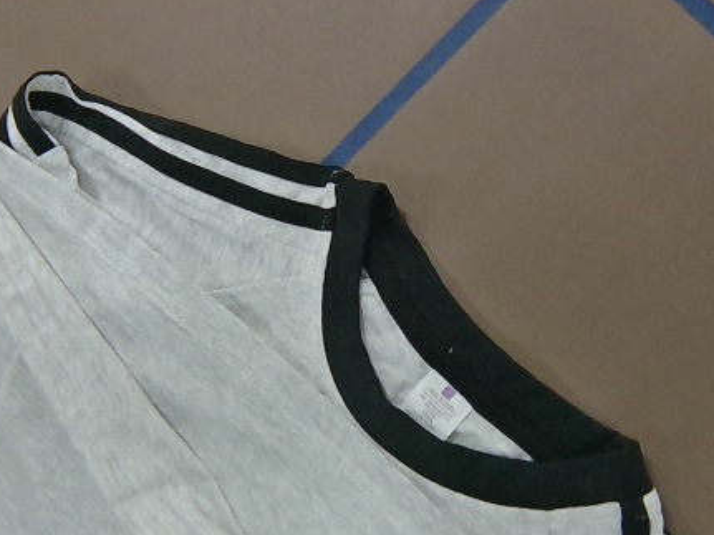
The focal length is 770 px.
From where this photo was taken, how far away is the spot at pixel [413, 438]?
Depth: 0.344 meters.
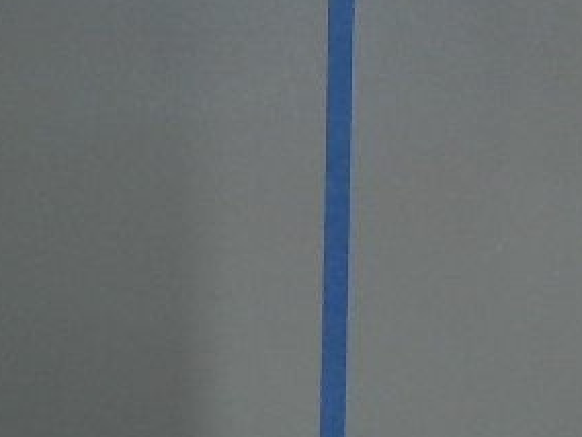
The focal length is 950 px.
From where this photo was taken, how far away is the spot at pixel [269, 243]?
Depth: 0.366 meters.
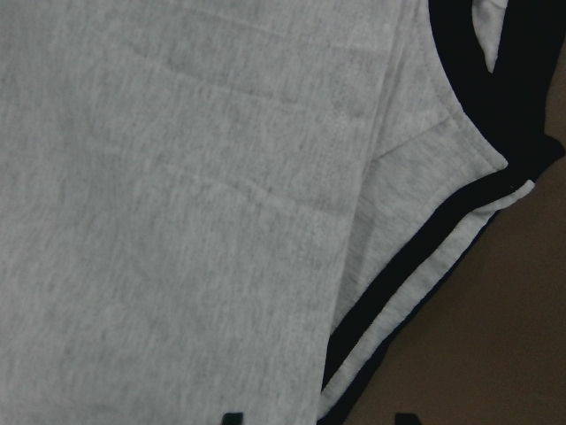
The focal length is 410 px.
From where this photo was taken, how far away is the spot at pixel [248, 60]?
Depth: 0.176 meters.
